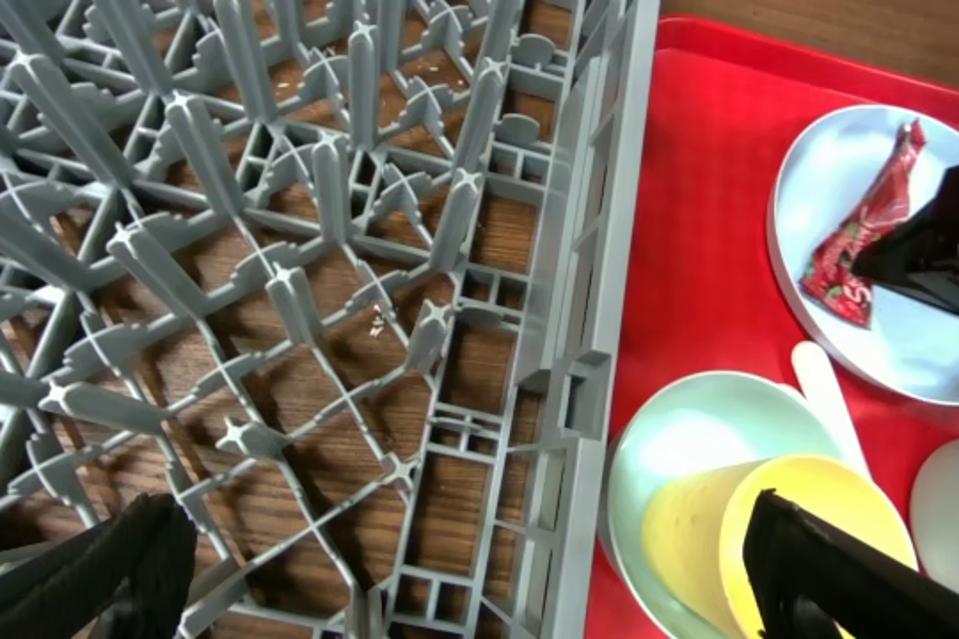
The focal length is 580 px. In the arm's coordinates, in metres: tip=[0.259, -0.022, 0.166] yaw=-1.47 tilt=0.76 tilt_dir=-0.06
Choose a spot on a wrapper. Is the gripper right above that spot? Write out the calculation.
Wrapper: at (863, 231)
Where the gripper would land: (406, 504)
Offset right in the image ≈ 0.250 m
Offset up in the image ≈ 0.151 m
Image right, in the arm's axes = (cos(yaw), sin(yaw)) = (cos(-1.47), sin(-1.47)) = (0.101, -0.995)
Image up, in the arm's axes = (-sin(yaw), cos(yaw)) = (0.995, 0.101)
Move = offset right × image right + offset up × image up = 0.250 × (0.101, -0.995) + 0.151 × (0.995, 0.101) = (0.175, -0.233) m
New position = tip + move = (0.259, -0.022) + (0.175, -0.233) = (0.434, -0.255) m
Distance to move = √(0.175² + (-0.233)²) = 0.291 m
Lined up (within 0.02 m)? 0.291 ≥ 0.02, so no
